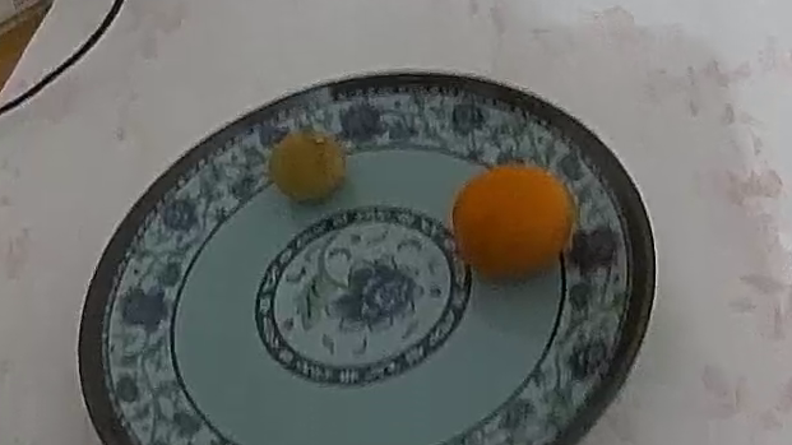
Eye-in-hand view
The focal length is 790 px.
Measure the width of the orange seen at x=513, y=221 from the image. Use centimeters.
Roughly 3.6 cm
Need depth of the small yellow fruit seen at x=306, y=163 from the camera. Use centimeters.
Roughly 25.6 cm
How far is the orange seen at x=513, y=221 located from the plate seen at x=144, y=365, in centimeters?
Roughly 12.1 cm
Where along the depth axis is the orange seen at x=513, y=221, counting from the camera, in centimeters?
Roughly 21.2 cm
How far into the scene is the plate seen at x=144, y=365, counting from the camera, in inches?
Roughly 9.5 in
